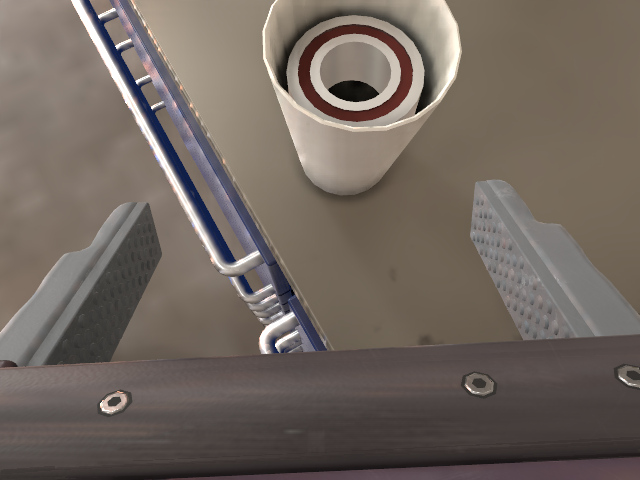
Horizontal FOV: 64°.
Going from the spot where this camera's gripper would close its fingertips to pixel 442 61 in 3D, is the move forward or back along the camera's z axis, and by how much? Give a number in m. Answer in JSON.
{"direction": "forward", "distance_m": 0.066}

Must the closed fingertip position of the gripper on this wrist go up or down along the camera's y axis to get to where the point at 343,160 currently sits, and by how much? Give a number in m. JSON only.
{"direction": "up", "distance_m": 0.031}

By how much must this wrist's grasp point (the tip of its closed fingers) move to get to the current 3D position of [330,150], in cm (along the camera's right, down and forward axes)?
(0.7, -3.4, 7.0)

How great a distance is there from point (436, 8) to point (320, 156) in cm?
8.3

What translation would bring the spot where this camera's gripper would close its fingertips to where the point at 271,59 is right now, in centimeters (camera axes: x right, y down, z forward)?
(-1.9, -7.1, 5.6)

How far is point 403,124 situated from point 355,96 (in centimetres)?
11.1

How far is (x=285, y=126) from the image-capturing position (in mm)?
324

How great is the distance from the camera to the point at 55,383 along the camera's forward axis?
0.247 feet

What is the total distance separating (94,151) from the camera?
1529 mm

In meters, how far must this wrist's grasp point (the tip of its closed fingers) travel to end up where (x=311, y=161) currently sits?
0.109

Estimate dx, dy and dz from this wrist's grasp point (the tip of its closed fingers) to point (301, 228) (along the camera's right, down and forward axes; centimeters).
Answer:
(-0.9, 0.0, 14.3)

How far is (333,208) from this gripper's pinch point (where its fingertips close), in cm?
14.8

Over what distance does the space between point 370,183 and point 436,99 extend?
9.4 centimetres

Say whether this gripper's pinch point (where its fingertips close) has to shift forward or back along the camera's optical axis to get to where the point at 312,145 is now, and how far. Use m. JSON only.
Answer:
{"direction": "forward", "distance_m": 0.076}

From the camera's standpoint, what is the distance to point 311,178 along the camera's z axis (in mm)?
307

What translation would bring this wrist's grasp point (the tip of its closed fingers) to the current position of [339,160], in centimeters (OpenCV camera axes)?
(1.2, -3.1, 8.1)

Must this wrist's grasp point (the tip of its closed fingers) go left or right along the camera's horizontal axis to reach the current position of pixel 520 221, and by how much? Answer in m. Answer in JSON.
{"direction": "right", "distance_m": 0.054}

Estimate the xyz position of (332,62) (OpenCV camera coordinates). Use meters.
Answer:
(0.006, -0.087, 0.251)

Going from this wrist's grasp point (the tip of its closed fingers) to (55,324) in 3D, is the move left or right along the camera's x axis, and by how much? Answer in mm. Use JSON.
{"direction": "left", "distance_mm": 54}

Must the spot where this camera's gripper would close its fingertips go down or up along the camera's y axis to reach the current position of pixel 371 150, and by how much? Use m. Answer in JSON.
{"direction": "up", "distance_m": 0.033}
